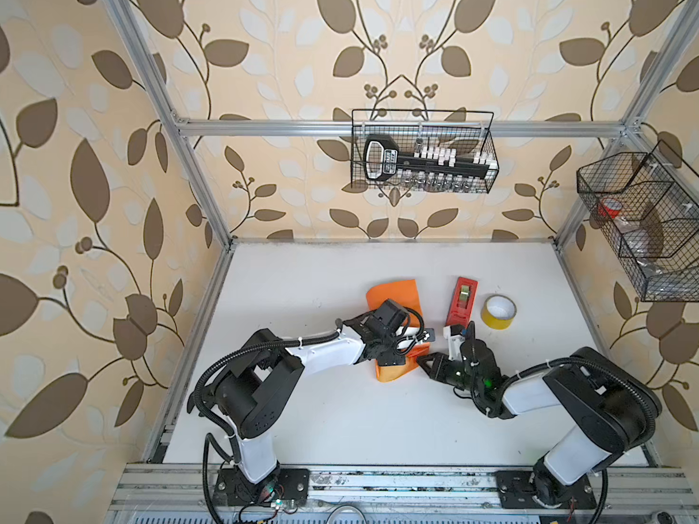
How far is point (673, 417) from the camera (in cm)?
80.3
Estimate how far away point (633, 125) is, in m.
0.901
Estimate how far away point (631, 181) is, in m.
0.877
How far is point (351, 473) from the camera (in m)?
0.783
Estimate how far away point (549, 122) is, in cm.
93.1
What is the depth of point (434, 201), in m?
1.142
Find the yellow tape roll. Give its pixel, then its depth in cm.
(498, 311), 103.1 cm
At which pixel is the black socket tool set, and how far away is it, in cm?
(427, 167), 85.7 cm
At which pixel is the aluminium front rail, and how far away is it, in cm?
(140, 488), 77.1 cm
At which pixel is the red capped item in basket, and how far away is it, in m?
(606, 206), 0.883 m
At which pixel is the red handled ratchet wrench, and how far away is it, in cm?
(664, 519), 70.7 cm
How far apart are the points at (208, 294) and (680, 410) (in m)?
1.303
